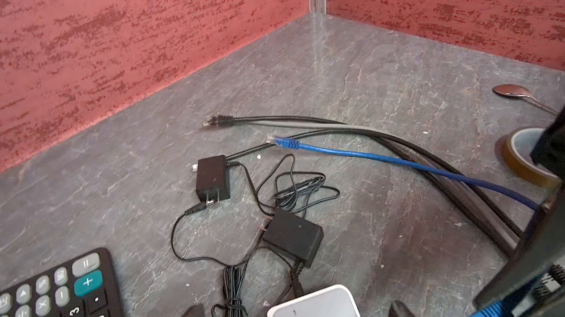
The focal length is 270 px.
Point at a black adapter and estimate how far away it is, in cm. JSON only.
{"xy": [291, 235], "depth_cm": 25.9}
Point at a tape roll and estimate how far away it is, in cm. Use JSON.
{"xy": [520, 141], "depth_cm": 34.6}
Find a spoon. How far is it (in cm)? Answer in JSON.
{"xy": [512, 91], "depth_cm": 41.3}
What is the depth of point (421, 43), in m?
0.560
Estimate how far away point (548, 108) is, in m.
0.390
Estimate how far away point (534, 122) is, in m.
0.377
